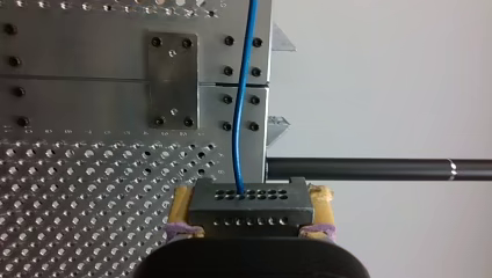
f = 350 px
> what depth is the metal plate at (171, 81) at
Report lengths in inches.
14.4 inches
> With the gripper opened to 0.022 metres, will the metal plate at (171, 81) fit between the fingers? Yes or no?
no
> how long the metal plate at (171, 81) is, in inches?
3.9 inches
